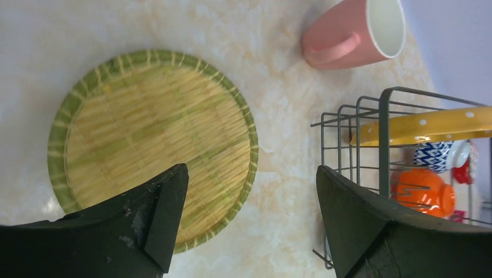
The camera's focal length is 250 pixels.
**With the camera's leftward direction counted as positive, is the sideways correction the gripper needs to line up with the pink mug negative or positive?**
Negative

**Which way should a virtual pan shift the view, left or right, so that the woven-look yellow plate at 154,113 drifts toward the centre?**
Left

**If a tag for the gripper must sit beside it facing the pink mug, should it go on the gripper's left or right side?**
Right

